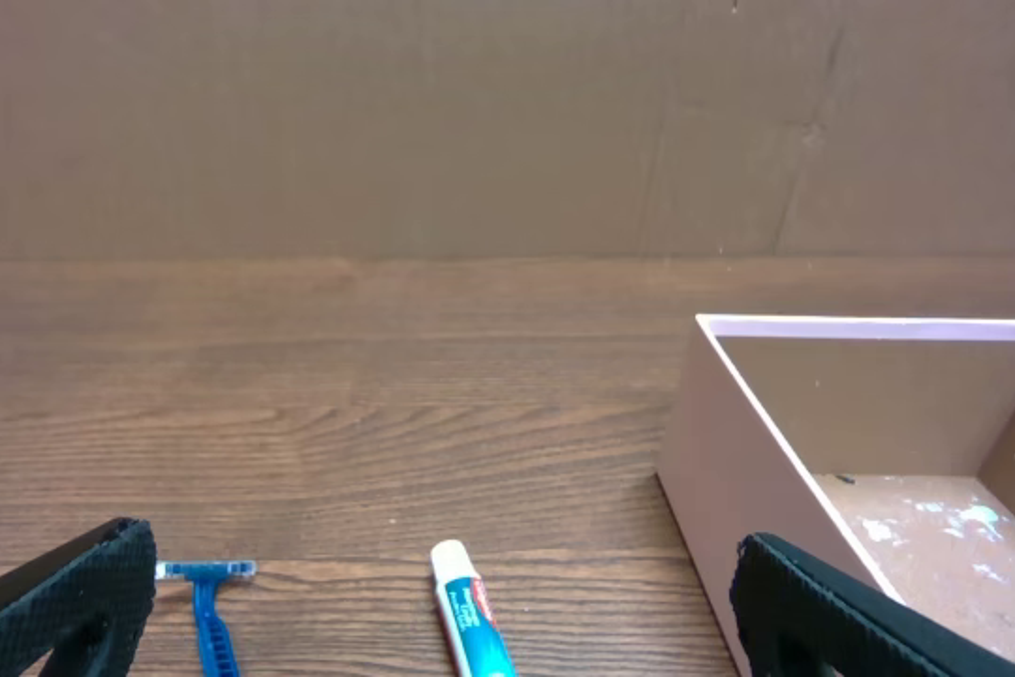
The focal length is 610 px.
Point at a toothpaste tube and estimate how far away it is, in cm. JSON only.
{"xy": [472, 612], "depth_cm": 24.5}
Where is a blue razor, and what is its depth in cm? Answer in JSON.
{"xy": [217, 612], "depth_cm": 26.8}
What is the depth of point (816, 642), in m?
0.075
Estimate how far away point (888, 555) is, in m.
0.296
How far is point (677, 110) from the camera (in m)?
0.544
